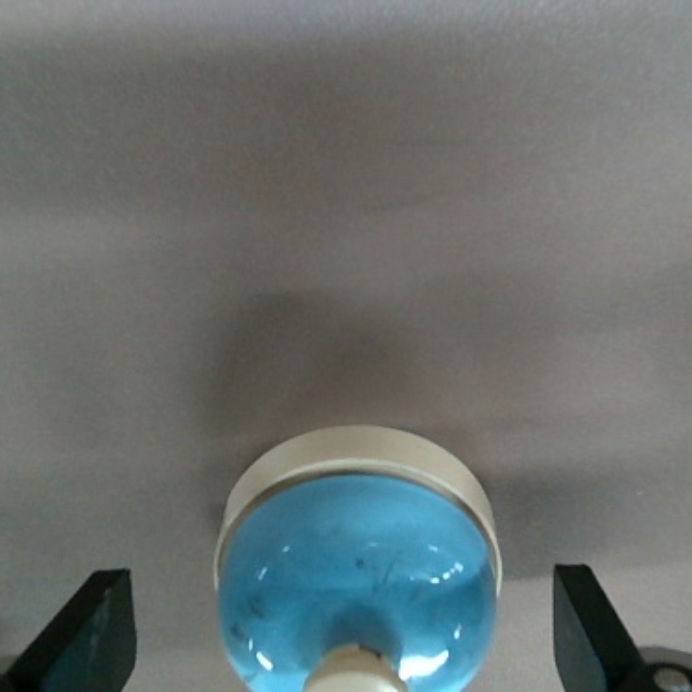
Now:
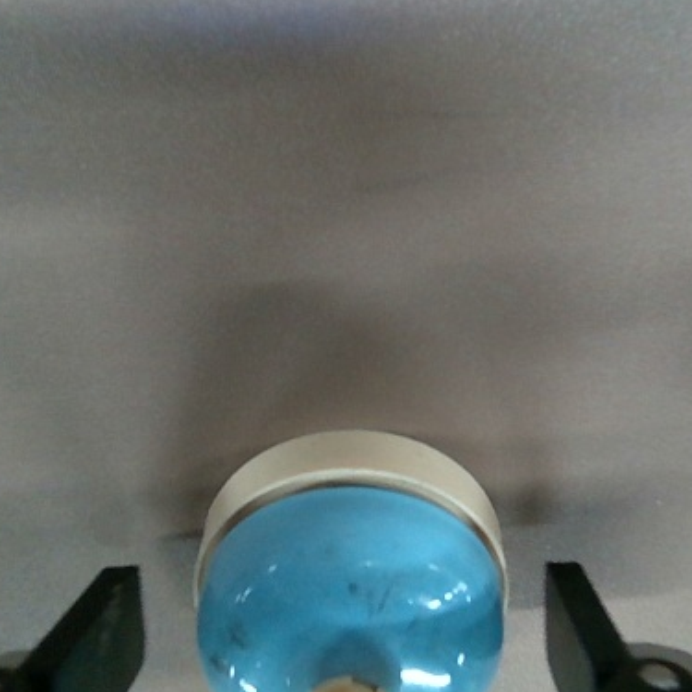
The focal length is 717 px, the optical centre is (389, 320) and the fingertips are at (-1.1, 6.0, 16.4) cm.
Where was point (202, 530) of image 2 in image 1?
[222, 515]
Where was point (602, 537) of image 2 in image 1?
[587, 524]
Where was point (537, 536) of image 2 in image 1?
[527, 521]
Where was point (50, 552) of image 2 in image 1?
[82, 538]
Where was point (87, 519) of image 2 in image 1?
[116, 506]
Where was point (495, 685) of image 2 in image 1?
[489, 657]
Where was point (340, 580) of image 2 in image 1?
[348, 558]
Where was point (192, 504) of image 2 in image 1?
[215, 492]
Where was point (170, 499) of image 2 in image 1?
[194, 487]
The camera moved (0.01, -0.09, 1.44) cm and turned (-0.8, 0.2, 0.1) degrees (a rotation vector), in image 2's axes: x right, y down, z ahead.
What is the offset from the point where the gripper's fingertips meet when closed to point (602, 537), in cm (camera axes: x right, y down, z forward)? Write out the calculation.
Same point in image 1: (587, 524)
Lens distortion: small
Without the rotation = (587, 524) rotated by (0.8, -0.2, -0.1) degrees = (584, 513)
Shift in y = 513 - 537 = -24 px
Pixels from centre = 513 - 320 = 193 px
Depth = (focal length * move down - pixels from centre * move ahead) / shift = (717 * (-0.09) - 193 * 1.44) / (-24) = (-64.53 - 277.92) / (-24) = -342.45 / (-24) = 14.3 cm
Right of the camera = (x - centre x) * depth / focal length = (602 - 389) * 14.3 / 717 = 4.2 cm
Down from the camera = (y - centre y) * depth / focal length = (537 - 320) * 14.3 / 717 = 4.3 cm
From the fingertips = (right, down, depth) - fingertips = (4.2, 4.3, 14.3) - (-1.1, 6.0, 16.4) = (5.3, -1.7, -2.1) cm
Between the fingers? no
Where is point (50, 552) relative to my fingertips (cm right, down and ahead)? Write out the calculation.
Same point in image 1: (82, 538)
Lens distortion: small
Without the rotation = (82, 538) rotated by (0.8, -0.2, -0.1) degrees = (81, 528)
Shift in x = 81 - 50 = 31 px
Pixels from centre = 81 - 389 = -308 px
Depth = (focal length * move right - pixels from centre * move ahead) / shift = (717 * 0.01 - (-308) * 1.44) / 31 = (7.17 - (-443.52)) / 31 = 450.69 / 31 = 14.5 cm
Right of the camera = (x - centre x) * depth / focal length = (50 - 389) * 14.5 / 717 = -6.9 cm
Down from the camera = (y - centre y) * depth / focal length = (552 - 320) * 14.5 / 717 = 4.7 cm
From the fingertips = (right, down, depth) - fingertips = (-6.9, 4.7, 14.5) - (-1.1, 6.0, 16.4) = (-5.8, -1.3, -1.9) cm
Between the fingers? no
